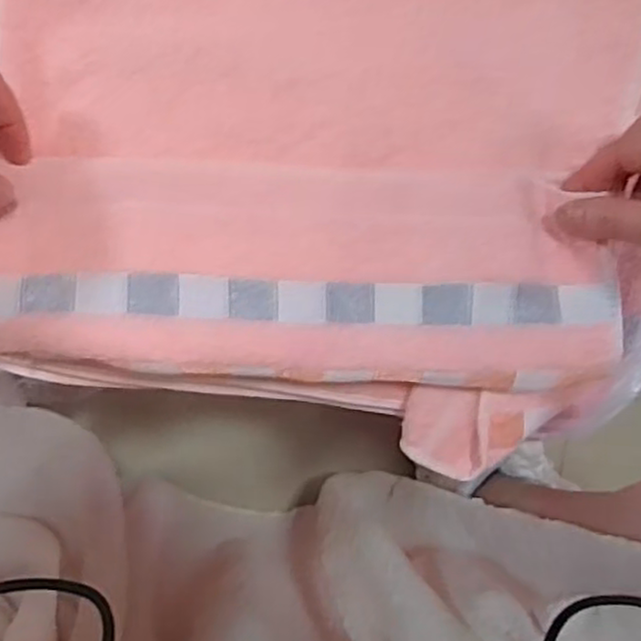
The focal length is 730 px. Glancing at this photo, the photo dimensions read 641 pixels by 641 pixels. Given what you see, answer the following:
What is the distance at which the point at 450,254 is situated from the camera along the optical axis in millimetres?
382

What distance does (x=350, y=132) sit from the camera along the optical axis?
382mm

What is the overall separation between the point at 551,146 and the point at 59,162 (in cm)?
25.2

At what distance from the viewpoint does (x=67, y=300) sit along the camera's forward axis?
1.137ft

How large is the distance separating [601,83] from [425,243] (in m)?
0.13

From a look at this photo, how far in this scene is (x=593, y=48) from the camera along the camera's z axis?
15.75 inches

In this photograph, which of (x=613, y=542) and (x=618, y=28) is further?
(x=613, y=542)

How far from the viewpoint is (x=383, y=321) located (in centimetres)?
37.3

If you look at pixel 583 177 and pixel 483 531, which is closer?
pixel 583 177

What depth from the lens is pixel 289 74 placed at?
0.37 m

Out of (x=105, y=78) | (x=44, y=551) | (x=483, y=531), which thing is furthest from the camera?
(x=483, y=531)

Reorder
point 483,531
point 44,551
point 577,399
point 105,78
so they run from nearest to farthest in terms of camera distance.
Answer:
point 105,78 < point 44,551 < point 577,399 < point 483,531

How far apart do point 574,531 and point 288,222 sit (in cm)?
28.4

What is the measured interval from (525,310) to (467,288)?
0.03m

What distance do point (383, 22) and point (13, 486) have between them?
1.159 ft

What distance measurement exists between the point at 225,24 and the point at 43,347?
0.593ft

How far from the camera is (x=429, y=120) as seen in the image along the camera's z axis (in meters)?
0.39

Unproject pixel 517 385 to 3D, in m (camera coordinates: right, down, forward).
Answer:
(0.103, 0.035, 0.391)

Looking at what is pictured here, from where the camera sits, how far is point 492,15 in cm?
38.6

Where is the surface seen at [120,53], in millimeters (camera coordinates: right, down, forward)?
(-97, -128, 354)

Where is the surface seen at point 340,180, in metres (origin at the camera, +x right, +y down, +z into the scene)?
(0.010, -0.071, 0.379)

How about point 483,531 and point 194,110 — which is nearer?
point 194,110

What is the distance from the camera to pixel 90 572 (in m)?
0.40
